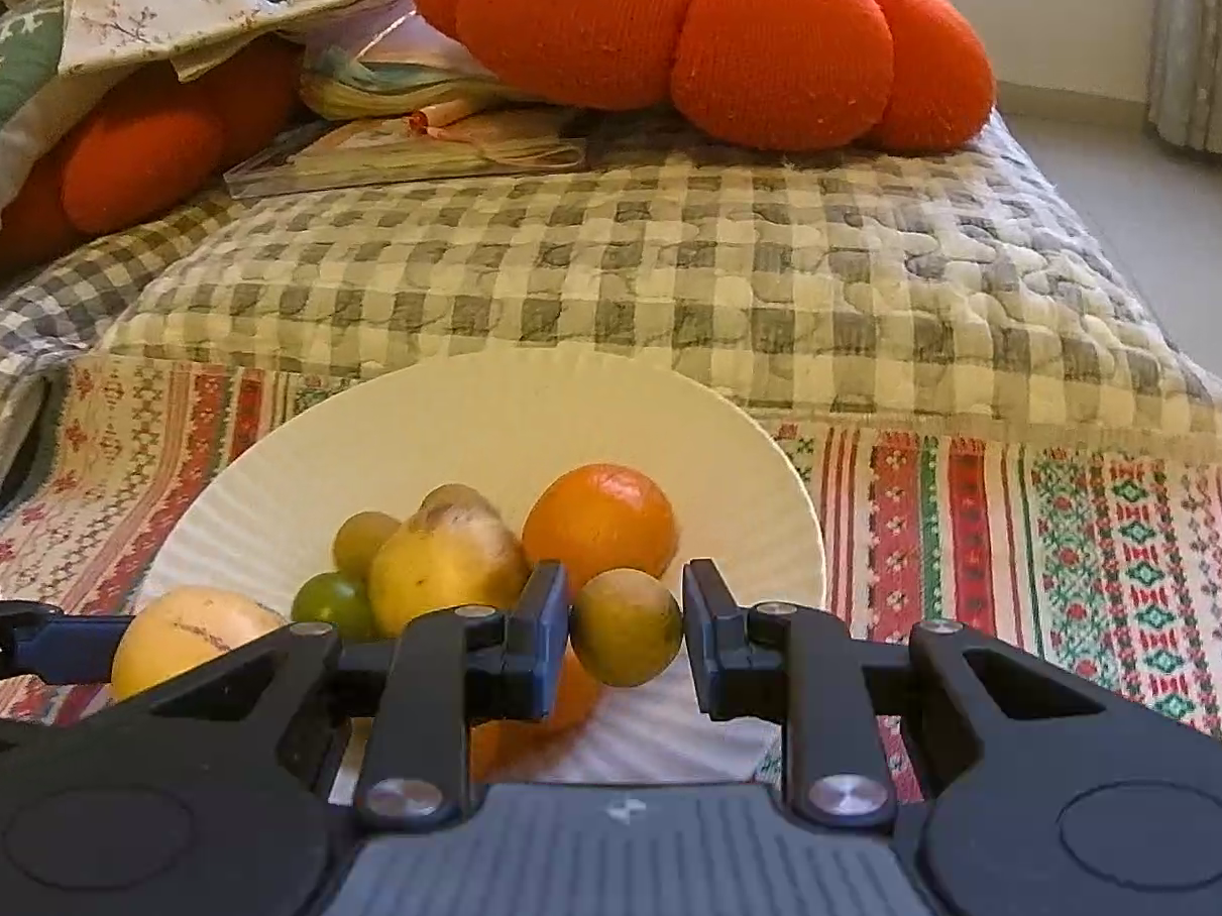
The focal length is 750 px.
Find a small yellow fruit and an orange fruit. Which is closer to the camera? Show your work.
Small yellow fruit: pixel (627, 616), depth ≈ 12.7 cm
Orange fruit: pixel (604, 517), depth ≈ 20.5 cm
Comparison: 12.7 < 20.5
Closer to the camera: small yellow fruit
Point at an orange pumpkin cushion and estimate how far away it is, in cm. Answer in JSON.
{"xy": [756, 20], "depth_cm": 32.4}
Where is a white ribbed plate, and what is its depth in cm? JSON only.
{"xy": [491, 421], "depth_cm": 28.0}
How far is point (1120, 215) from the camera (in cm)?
132.2
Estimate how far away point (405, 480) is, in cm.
27.1
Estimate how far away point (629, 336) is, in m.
0.294
